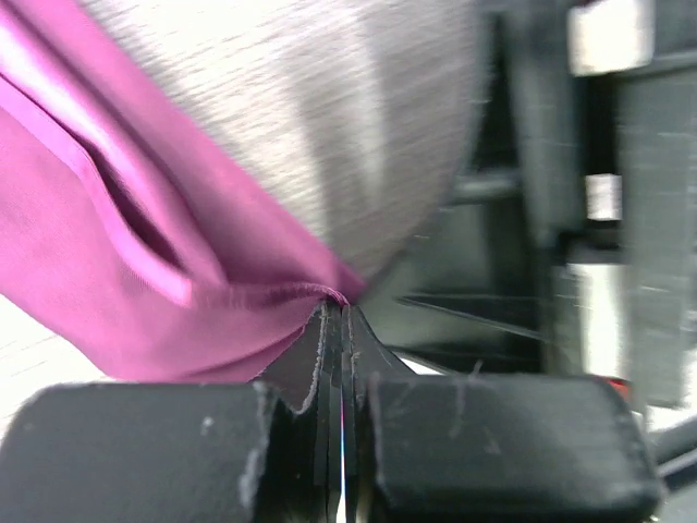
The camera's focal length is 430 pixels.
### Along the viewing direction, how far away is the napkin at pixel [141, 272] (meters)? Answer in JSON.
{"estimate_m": 0.145}

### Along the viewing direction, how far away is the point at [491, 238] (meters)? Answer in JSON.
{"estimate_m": 0.109}

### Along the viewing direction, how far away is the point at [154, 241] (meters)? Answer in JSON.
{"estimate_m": 0.144}

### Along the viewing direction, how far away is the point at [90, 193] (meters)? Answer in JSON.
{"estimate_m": 0.138}

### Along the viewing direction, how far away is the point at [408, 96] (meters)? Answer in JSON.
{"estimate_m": 0.155}

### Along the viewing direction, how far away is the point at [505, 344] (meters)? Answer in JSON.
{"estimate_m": 0.124}

